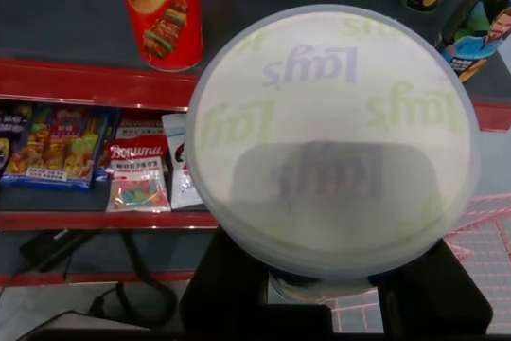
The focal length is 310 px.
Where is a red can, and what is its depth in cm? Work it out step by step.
Location: (165, 19)
Opposite edges: (135, 35), (201, 35)
Span in pixels = 201 - 135 = 66 px
Actual span ≈ 5.9 cm
Depth = focal length · actual span / span in pixels = 310 · 5.9 / 66 = 27.7 cm
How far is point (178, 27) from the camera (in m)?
0.276
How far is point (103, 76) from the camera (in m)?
0.312
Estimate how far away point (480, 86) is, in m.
0.410
